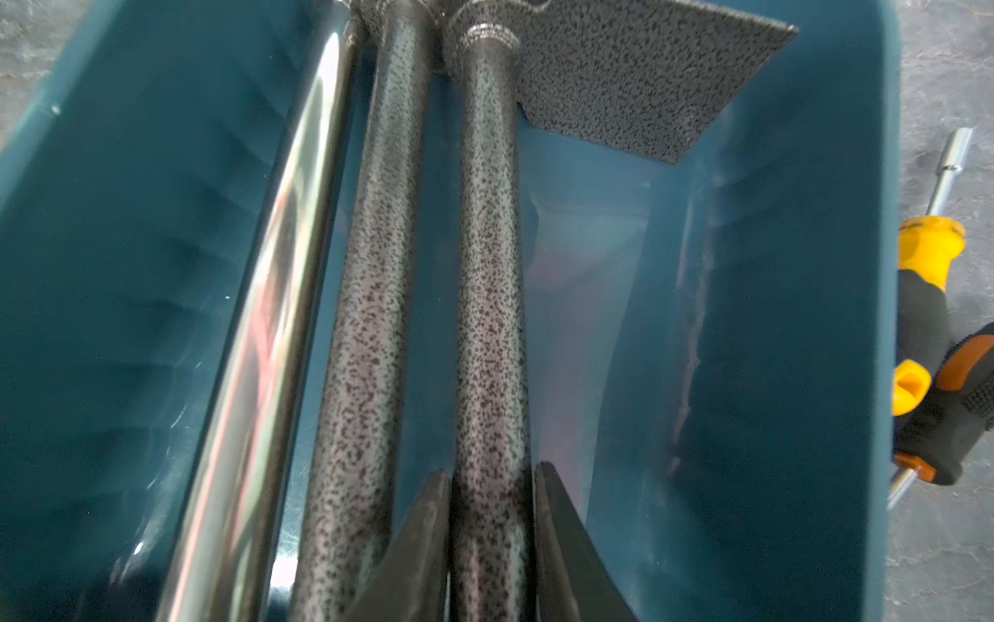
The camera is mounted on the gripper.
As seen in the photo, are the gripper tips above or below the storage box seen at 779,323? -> Below
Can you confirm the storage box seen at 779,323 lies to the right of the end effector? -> Yes
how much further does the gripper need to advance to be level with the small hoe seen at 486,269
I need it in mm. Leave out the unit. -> 39
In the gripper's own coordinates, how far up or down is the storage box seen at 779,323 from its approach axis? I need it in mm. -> 20 up
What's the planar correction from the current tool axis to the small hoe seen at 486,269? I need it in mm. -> 2 left, 48 up
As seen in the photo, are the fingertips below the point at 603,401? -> Yes
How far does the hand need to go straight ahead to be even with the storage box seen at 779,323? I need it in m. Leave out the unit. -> 0.06
